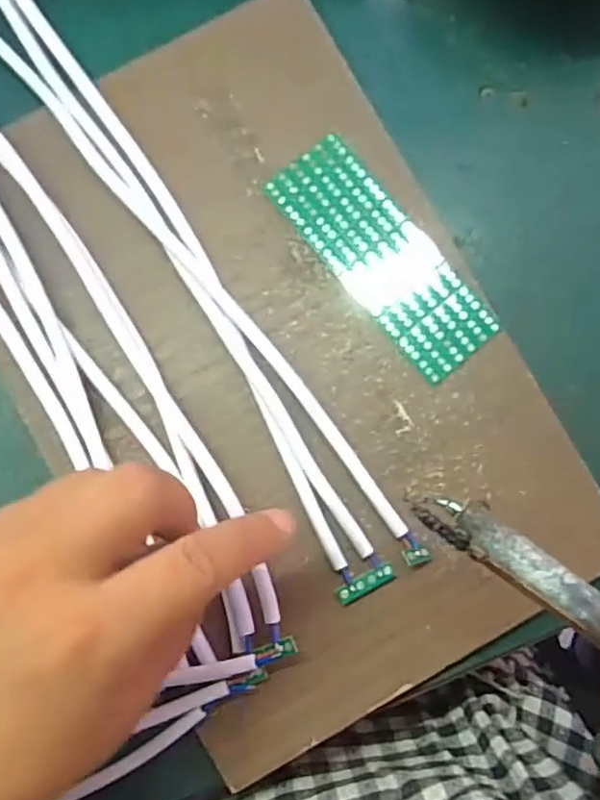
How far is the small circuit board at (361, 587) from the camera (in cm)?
27.3
